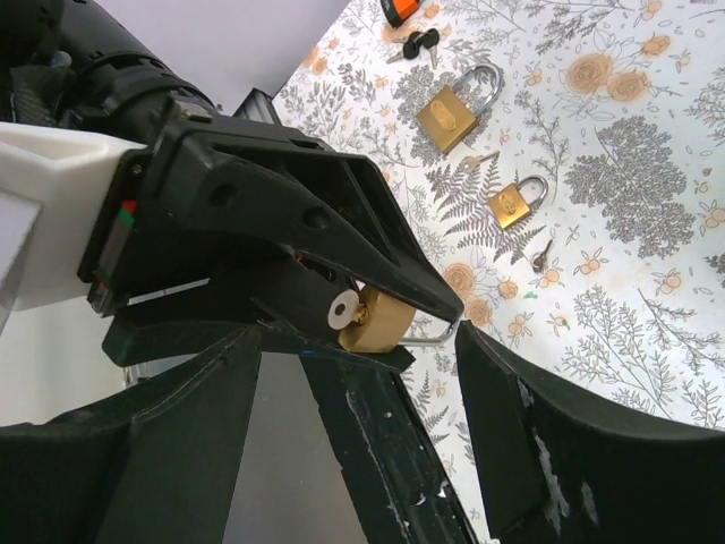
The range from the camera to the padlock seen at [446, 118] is 20 in.
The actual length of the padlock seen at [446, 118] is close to 4 in.
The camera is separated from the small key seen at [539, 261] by 17 in.
